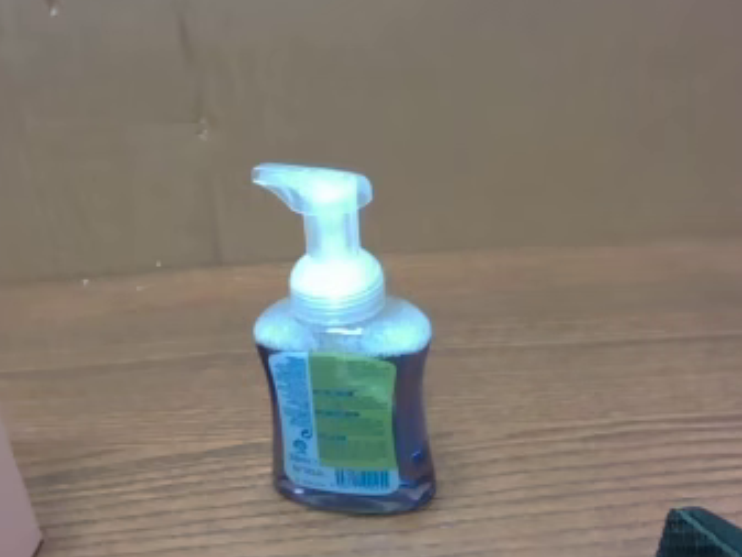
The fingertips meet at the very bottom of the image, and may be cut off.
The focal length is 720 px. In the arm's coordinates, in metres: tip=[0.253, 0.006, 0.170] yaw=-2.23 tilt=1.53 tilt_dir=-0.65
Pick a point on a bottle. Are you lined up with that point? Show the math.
Bottle: pixel (340, 335)
Where the gripper would land if it went straight down: below the picture
Error right in the picture ≈ 0.005 m
Error up in the picture ≈ 0.200 m
Picture right, in the arm's axes = (cos(yaw), sin(yaw)) = (cos(-2.23), sin(-2.23)) = (-0.612, -0.790)
Picture up, in the arm's axes = (-sin(yaw), cos(yaw)) = (0.790, -0.612)
Move = error right × picture right + error up × picture up = 0.005 × (-0.612, -0.790) + 0.200 × (0.790, -0.612) = (0.155, -0.126) m
New position = tip + move = (0.253, 0.006) + (0.155, -0.126) = (0.408, -0.120) m
Length of the move = √(0.155² + (-0.126)²) = 0.200 m
Lined up (within 0.02 m)? 0.200 ≥ 0.02, so no
